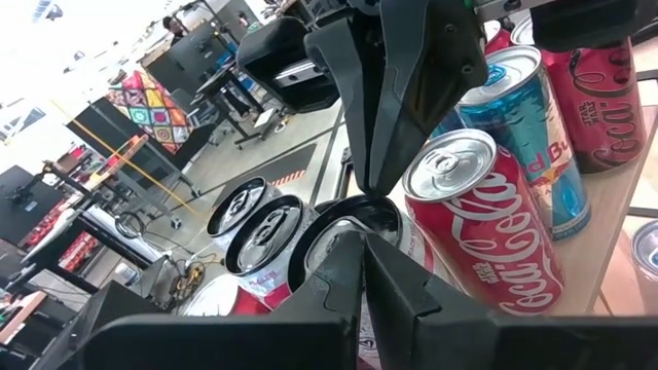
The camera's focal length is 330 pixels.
How far away from the viewer does pixel (21,182) sit?
Options: 3.91 meters | 2.52 meters

2.52 meters

How far away from the viewer does pixel (398,304) sit?
Options: 0.18 meters | 0.07 meters | 0.11 meters

0.07 meters

How far away from the viewer does the Coca-Cola can @ (483,231) sit?
Options: 0.12 meters | 0.17 meters | 0.24 meters | 0.34 meters

0.17 meters

How far away from the viewer does the blue Red Bull can @ (535,135) sit?
Options: 0.27 meters | 0.19 meters

0.19 meters

How far away from the viewer does pixel (42,209) sit?
Options: 4.08 meters | 2.55 meters | 1.59 meters | 0.99 meters

2.55 meters

How far away from the viewer does pixel (38,309) sit?
Options: 6.21 meters | 3.61 meters | 2.10 meters

2.10 meters

